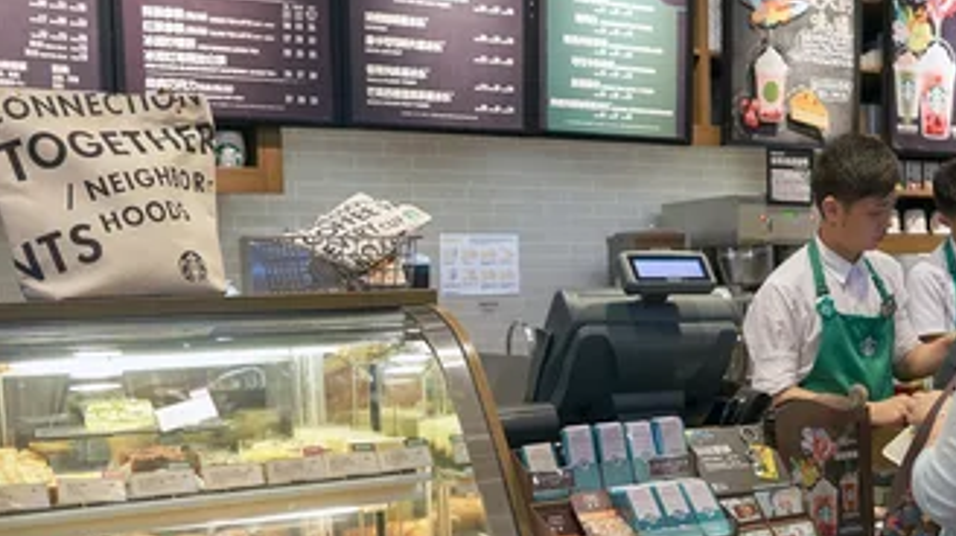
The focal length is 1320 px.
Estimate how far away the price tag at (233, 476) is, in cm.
206.6
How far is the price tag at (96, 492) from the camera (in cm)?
195.8
